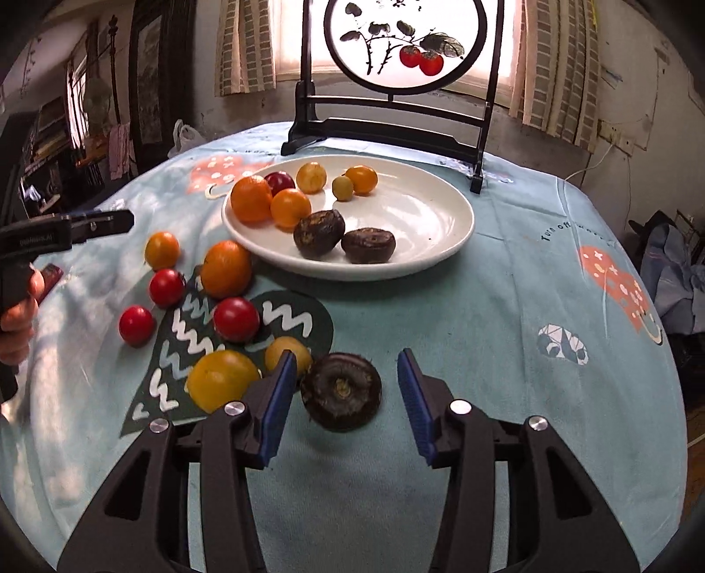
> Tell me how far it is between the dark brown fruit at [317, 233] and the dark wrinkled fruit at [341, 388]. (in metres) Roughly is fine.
I get 0.12 metres.
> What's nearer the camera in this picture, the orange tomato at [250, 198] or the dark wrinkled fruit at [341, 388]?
The dark wrinkled fruit, it seems.
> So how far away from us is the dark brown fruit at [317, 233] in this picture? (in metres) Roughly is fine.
Close to 0.21 metres.
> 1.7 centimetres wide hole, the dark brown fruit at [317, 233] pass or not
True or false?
false
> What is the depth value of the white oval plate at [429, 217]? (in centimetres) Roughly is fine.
It's about 28 centimetres away.
